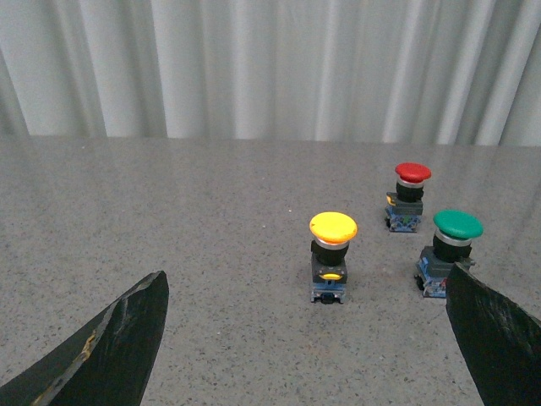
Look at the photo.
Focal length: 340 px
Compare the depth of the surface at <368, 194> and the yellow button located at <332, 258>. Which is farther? The surface at <368, 194>
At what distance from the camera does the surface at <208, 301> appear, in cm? 29.6 centimeters
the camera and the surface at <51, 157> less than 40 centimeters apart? No
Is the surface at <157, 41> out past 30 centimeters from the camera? Yes
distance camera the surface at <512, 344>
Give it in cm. 7.4 centimeters
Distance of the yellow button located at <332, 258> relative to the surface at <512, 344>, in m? 0.200 meters
